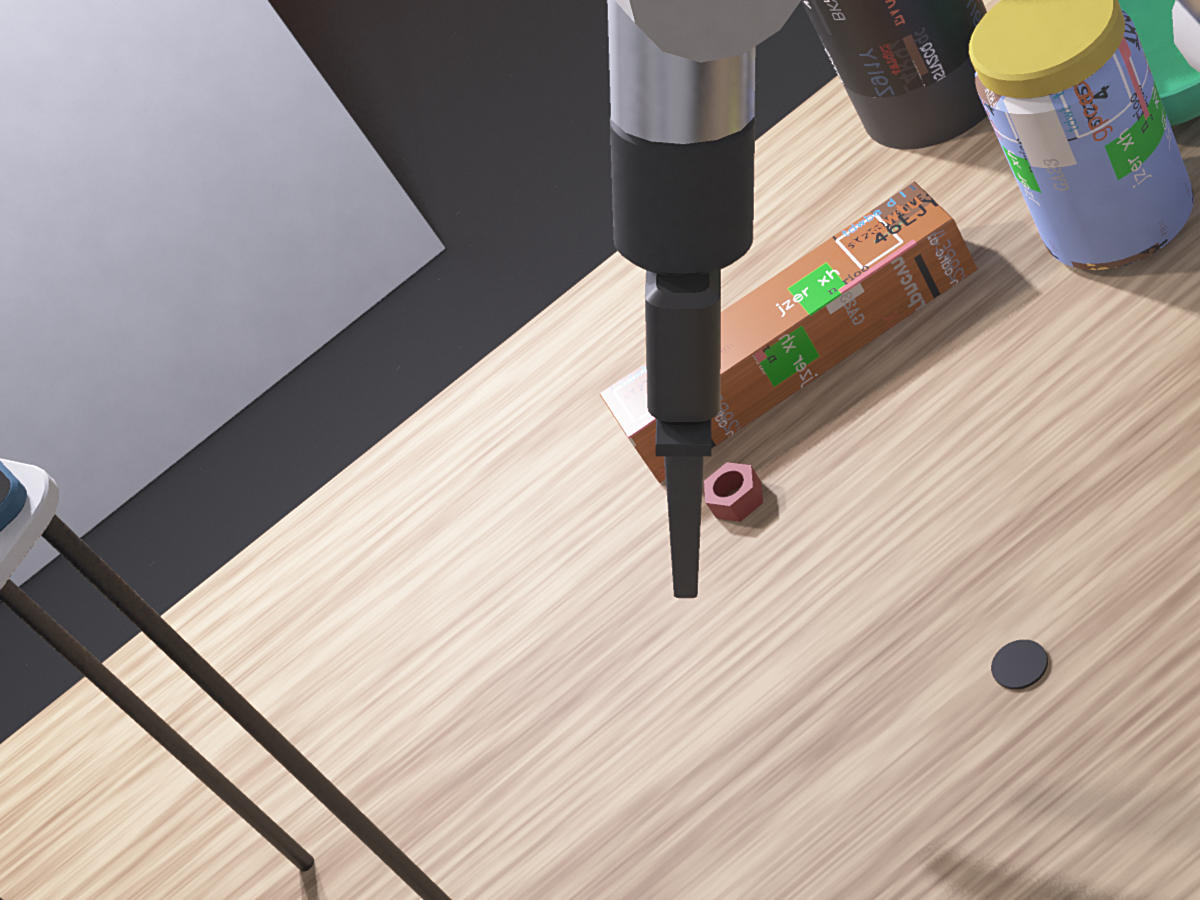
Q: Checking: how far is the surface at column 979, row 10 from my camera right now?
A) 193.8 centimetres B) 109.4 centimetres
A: B)
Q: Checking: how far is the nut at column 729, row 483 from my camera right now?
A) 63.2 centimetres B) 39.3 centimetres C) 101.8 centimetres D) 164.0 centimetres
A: C)
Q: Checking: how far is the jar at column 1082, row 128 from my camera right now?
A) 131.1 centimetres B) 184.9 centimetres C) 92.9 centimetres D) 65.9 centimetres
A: C)
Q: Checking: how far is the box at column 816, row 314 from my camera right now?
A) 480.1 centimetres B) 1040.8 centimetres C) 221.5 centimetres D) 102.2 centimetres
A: D)
